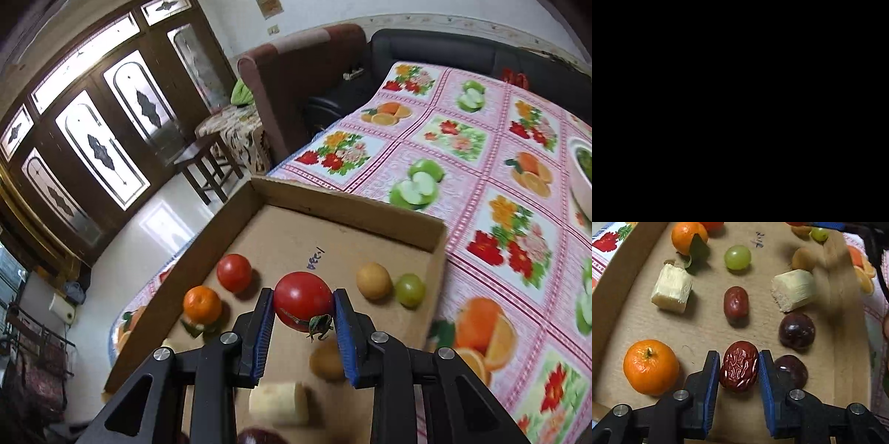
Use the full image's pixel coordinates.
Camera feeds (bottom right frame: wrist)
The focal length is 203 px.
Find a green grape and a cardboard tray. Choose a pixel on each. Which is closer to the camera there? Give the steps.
Green grape: pixel (737, 256), depth ≈ 17.5 cm
Cardboard tray: pixel (610, 273), depth ≈ 12.9 cm
Comparison: 12.9 < 17.5
Closer: cardboard tray
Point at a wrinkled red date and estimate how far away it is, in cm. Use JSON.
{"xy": [738, 370], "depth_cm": 11.1}
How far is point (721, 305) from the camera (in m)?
0.17
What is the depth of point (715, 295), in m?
0.17
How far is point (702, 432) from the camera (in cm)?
6.5
